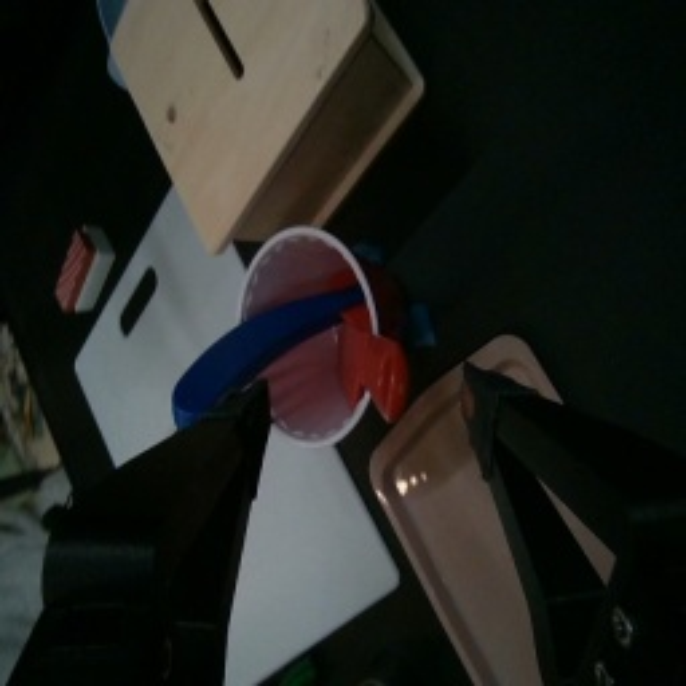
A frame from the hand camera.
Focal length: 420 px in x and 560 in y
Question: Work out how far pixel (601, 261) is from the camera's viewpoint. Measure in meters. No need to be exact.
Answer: 0.27

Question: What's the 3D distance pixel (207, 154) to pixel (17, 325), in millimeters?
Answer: 482

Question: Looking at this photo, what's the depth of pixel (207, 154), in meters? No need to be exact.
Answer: 0.27

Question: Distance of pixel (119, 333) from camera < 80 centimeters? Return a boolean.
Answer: true

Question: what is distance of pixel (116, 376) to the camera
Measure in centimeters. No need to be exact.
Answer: 49

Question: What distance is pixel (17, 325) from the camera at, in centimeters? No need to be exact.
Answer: 58

